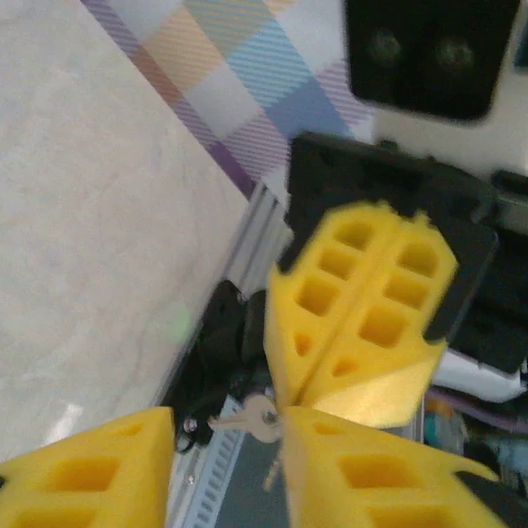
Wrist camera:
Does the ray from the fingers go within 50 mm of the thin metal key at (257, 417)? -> yes
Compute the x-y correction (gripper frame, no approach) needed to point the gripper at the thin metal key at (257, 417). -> right by 10 mm, down by 28 mm
